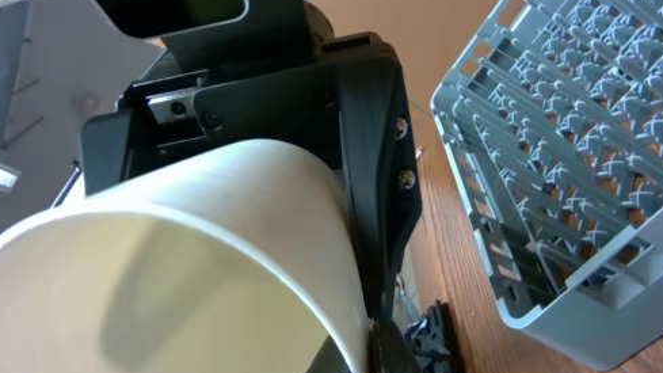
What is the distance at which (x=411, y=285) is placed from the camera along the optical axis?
736 mm

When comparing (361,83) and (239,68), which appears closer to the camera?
(361,83)

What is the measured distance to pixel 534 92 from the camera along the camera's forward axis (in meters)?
0.609

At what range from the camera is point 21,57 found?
138.92 inches

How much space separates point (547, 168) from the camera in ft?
1.733

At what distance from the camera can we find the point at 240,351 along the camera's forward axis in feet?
0.401

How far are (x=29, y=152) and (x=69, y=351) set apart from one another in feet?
14.500

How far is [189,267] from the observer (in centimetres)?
12.3

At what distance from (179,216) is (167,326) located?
0.060 meters

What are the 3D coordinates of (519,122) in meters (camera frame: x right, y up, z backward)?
(0.270, 0.091, -0.609)

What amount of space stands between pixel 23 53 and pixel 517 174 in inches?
160.22

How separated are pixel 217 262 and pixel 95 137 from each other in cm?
5.7

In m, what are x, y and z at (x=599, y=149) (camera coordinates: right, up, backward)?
(0.295, 0.040, -0.460)

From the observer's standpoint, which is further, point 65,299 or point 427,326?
point 427,326

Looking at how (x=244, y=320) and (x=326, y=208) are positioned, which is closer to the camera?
(x=326, y=208)

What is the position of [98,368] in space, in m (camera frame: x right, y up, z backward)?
(-0.052, -0.041, -0.103)

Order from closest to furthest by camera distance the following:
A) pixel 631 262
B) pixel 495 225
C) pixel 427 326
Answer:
pixel 631 262, pixel 495 225, pixel 427 326

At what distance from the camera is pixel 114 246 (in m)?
0.105

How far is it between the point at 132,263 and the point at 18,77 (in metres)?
4.296

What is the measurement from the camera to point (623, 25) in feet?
1.622

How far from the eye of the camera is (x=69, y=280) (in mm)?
96

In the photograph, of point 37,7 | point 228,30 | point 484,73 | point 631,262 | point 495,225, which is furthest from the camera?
point 37,7

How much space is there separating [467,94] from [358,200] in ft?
2.073
